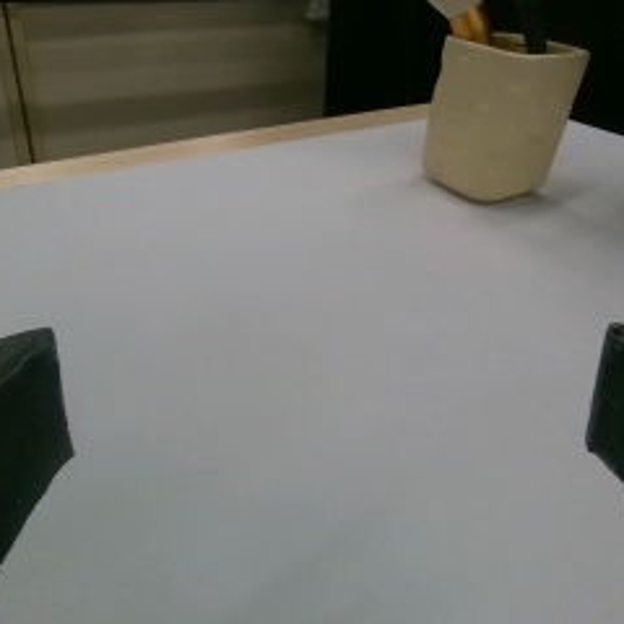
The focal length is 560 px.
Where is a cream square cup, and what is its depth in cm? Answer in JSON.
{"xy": [505, 89], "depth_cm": 38.0}
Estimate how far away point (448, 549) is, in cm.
18.8
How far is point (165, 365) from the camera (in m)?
0.26
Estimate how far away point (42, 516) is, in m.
0.19
